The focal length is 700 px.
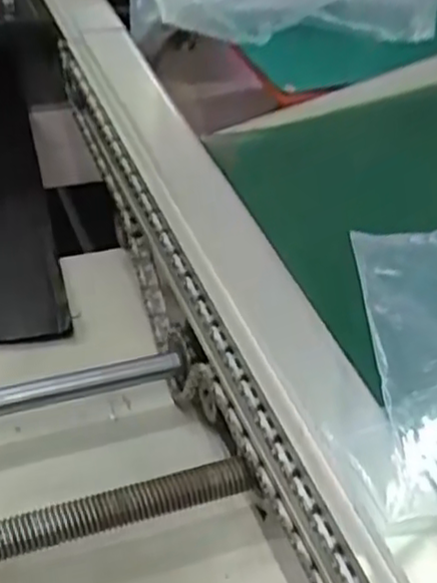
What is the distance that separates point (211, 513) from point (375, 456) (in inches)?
5.49

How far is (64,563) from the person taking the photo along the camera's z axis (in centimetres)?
35.4

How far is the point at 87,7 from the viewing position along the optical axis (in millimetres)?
663

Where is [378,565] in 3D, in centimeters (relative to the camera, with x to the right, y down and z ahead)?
(6.1, 10.5, 25.6)

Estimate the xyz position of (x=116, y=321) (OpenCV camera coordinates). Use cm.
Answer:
(-8.2, 2.6, 56.4)

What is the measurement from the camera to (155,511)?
13.93 inches

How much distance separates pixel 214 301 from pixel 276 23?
266mm

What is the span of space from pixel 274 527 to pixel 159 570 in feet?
0.23

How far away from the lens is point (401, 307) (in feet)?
1.16

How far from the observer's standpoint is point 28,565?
34.8cm

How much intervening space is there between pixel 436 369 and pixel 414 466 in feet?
0.20

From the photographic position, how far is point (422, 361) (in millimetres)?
327

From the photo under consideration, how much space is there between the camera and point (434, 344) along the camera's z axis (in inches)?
13.29

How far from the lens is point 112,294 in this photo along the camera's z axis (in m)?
0.56

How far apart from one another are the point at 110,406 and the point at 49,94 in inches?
13.94

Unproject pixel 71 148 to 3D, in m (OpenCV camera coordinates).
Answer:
(-0.152, -0.142, 0.756)

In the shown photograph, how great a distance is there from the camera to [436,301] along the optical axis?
35.9 cm

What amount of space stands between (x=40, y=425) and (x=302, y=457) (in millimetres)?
193
